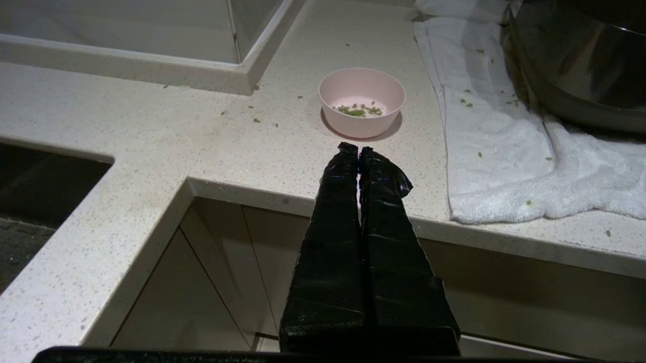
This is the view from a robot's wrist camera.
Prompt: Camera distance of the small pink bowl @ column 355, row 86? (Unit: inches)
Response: 19.7 in

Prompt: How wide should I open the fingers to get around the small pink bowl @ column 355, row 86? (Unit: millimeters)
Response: 114 mm

